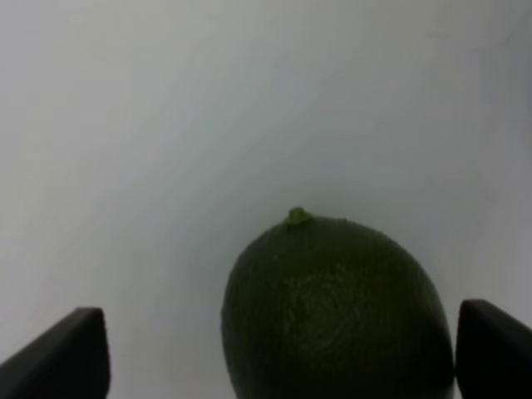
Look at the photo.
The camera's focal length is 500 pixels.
Tell me how to nudge the arm so it's aiming right at the lime located at column 333, row 308. Use cm. Number only. Count right and up as positive. -> (+0.9, +1.5)
Give me the range from the camera to the lime located at column 333, row 308. Use cm. Number only. -> 10.3
